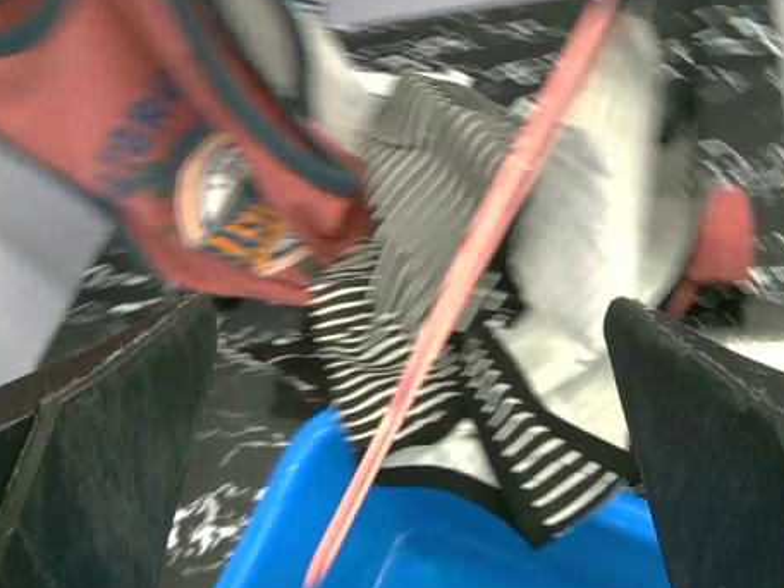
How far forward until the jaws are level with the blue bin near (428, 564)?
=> 1.4 inches in the pointing direction.
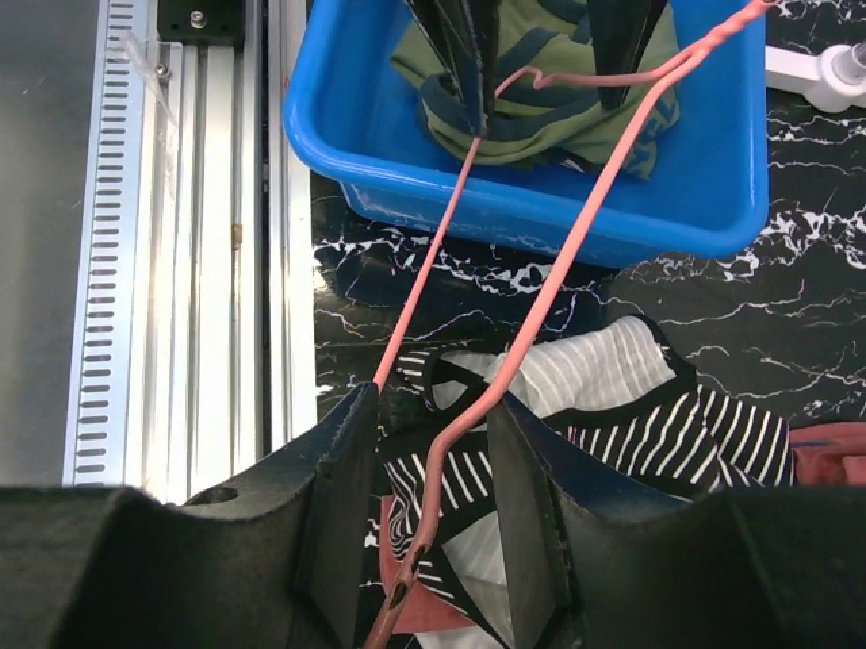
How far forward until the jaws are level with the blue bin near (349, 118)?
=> 11.4 inches in the pointing direction.
